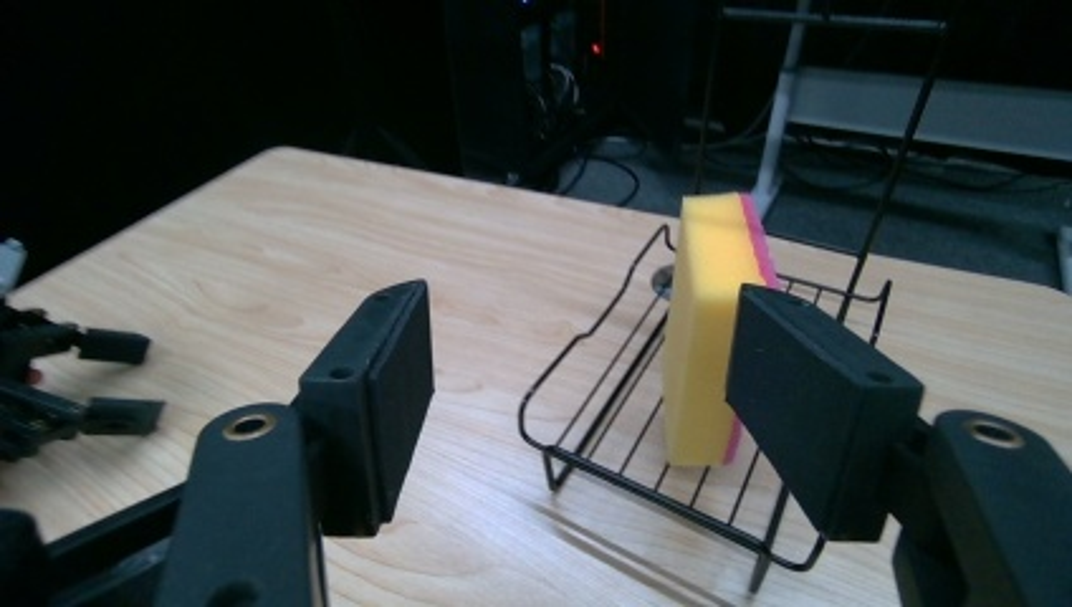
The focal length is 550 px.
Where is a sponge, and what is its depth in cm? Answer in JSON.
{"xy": [709, 332], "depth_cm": 20.5}
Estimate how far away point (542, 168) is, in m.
1.76
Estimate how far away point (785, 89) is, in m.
1.43
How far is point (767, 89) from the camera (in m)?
1.78
